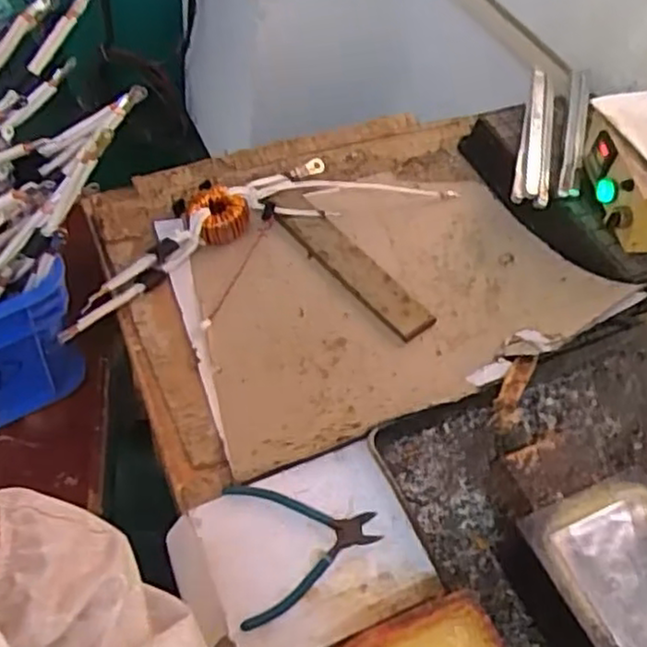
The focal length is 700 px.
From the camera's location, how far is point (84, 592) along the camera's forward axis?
1.204 feet

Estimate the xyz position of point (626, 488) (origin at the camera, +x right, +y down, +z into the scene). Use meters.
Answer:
(0.265, 0.144, 0.633)

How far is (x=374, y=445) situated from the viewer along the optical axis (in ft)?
2.339

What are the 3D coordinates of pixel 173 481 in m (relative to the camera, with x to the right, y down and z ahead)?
(-0.152, 0.160, 0.715)

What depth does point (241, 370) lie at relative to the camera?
802 mm

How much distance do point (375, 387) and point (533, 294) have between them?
0.251m

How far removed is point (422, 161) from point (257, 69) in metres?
0.831

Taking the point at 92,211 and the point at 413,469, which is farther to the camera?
the point at 92,211

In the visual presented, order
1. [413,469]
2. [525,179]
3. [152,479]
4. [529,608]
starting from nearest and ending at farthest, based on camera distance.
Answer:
[529,608], [413,469], [525,179], [152,479]

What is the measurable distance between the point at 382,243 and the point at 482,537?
0.402 meters

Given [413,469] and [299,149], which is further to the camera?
[299,149]

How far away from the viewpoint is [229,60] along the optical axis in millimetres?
1745

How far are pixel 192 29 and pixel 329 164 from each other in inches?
37.53

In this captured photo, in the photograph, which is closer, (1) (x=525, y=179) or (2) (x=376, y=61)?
(1) (x=525, y=179)

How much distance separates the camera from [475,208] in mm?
995

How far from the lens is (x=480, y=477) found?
0.719 metres

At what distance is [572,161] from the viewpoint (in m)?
0.979

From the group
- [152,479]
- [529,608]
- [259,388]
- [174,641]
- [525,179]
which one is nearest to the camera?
[174,641]

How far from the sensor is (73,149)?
0.748m

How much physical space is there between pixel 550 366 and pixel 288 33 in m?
1.089

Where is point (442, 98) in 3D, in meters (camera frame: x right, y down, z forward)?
(0.278, -0.526, 1.623)

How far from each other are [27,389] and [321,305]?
1.182 feet

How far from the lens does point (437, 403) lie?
73.5 cm
